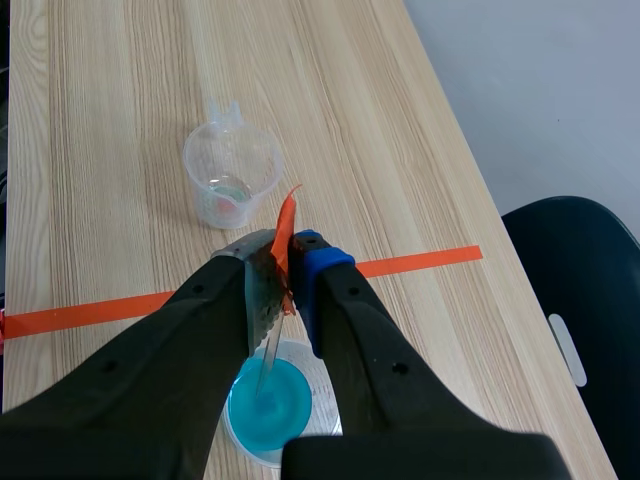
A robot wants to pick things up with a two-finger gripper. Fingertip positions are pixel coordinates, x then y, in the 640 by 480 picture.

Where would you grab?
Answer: [[160, 188], [213, 160]]

